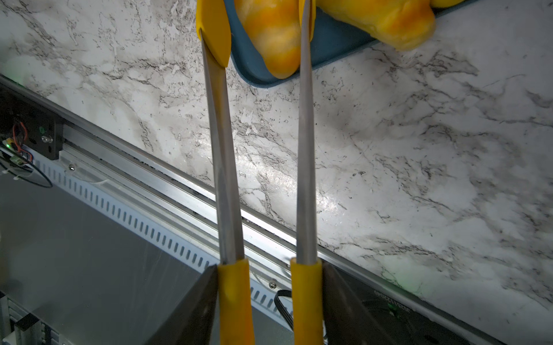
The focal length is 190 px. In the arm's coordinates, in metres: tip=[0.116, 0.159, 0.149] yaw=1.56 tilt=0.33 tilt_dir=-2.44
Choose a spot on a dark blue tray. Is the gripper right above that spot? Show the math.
Dark blue tray: at (338, 38)
Where the gripper would land: (296, 186)
Offset right in the image: about 0.035 m
Offset up in the image: about 0.143 m
Image right, in the arm's axes = (cos(yaw), sin(yaw)) = (cos(1.56), sin(1.56)) = (0.011, 1.000)
Image up, in the arm's axes = (-sin(yaw), cos(yaw)) = (-1.000, 0.011)
Move = offset right * image right + offset up * image up = 0.035 * (0.011, 1.000) + 0.143 * (-1.000, 0.011) = (-0.143, 0.037) m
Goal = tip + move = (0.116, 0.159) + (-0.143, 0.037) = (-0.027, 0.196) m
Distance to move = sqrt((-0.143)^2 + 0.037^2) = 0.148 m
Lined up (within 0.02 m)? 0.148 >= 0.02, so no
